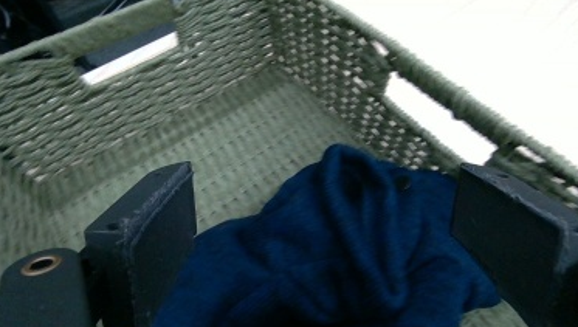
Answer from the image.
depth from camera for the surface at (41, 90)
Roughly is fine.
Close to 25 cm.
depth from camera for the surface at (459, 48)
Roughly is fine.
Close to 37 cm.
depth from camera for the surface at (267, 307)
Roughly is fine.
Close to 16 cm.
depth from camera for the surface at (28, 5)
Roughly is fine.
Close to 102 cm.
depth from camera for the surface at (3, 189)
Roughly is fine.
Close to 24 cm.
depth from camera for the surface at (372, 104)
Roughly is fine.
Close to 26 cm.
